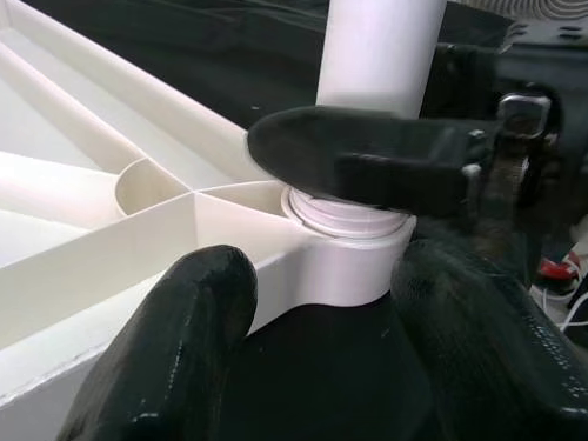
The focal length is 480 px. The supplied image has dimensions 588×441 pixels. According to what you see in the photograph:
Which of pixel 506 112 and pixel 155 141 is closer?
pixel 506 112

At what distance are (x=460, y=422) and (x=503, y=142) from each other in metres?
0.08

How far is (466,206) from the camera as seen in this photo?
0.12 m

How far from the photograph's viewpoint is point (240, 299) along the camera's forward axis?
0.09 meters

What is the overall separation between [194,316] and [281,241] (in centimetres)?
11.0

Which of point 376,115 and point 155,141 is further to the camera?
point 155,141

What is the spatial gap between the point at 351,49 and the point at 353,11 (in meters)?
0.01

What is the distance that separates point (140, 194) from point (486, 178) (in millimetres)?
143

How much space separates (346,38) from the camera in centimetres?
14.2

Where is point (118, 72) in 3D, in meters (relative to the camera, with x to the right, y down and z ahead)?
(-0.115, -0.097, 0.312)

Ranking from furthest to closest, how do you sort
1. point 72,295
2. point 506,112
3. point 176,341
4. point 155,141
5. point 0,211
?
1. point 155,141
2. point 0,211
3. point 72,295
4. point 506,112
5. point 176,341

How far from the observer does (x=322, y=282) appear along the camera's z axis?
7.59 inches

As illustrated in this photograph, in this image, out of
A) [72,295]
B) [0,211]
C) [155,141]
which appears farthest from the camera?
[155,141]

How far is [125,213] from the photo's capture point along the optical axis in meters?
0.19

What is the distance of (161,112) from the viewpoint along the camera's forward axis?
0.29 m

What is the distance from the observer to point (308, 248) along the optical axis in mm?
179

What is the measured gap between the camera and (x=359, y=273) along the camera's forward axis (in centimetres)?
18.8

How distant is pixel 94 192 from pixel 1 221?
44mm

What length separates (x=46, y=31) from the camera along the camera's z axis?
0.38 meters

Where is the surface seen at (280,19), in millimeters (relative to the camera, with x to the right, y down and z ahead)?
(-14, -209, 500)

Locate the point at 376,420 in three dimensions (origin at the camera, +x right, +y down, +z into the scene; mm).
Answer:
(29, 69, 166)
